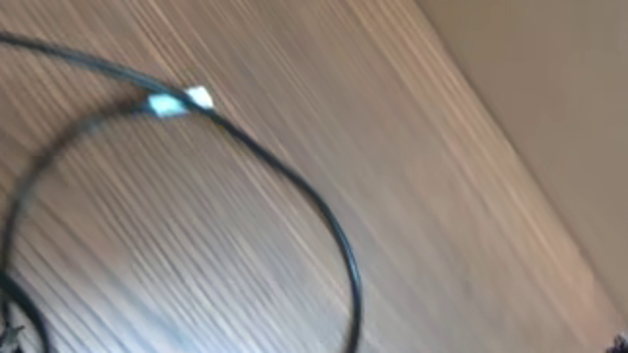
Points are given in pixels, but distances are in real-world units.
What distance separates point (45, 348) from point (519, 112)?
0.321 meters

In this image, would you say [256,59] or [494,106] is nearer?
[256,59]

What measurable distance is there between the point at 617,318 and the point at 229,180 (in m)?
0.315

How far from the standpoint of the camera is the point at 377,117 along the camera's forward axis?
41.0cm

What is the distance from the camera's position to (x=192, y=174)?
1.162 feet

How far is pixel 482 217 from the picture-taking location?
43.6cm

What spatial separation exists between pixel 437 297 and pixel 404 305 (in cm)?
2.6

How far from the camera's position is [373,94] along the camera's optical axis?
41.1 cm

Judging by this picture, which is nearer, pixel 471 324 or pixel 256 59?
pixel 256 59

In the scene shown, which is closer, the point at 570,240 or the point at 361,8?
the point at 361,8

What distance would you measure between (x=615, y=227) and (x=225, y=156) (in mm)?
269

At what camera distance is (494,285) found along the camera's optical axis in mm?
432

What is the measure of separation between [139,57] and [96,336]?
0.149 metres

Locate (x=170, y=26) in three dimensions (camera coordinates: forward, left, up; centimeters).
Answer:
(36.0, 8.2, 8.6)

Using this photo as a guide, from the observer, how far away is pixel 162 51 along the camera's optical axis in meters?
0.356

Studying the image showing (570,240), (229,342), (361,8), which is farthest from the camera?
(570,240)

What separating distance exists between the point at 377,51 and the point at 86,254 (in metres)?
0.219

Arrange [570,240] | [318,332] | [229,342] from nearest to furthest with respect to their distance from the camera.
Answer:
[229,342] < [318,332] < [570,240]

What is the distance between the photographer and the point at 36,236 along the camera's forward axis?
31.7 centimetres

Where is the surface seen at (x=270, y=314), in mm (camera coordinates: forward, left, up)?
(363, 25, -77)

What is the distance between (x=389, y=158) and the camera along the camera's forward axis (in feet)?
1.344

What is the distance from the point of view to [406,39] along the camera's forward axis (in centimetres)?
42.9

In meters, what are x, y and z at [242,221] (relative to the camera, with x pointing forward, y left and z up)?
(0.364, 0.040, -0.025)
